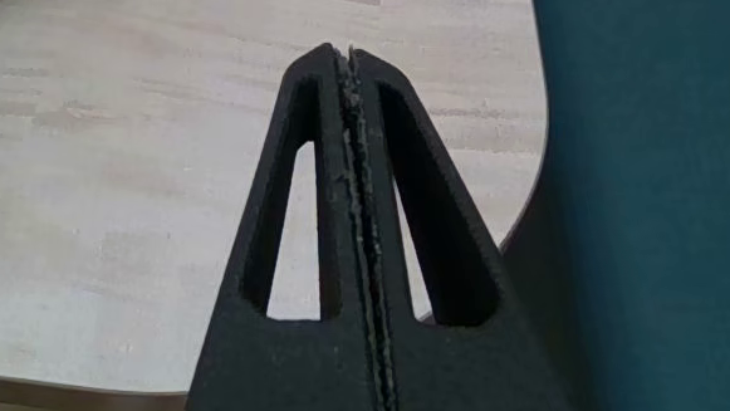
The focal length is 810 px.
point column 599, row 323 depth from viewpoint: 586 millimeters
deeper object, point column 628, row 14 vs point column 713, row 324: Point column 628, row 14
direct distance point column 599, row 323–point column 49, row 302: 428 millimeters
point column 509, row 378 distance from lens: 80 millimeters
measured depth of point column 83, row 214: 267 millimeters
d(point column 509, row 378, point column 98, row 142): 236 millimeters
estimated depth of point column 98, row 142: 284 millimeters
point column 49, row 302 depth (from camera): 248 millimeters
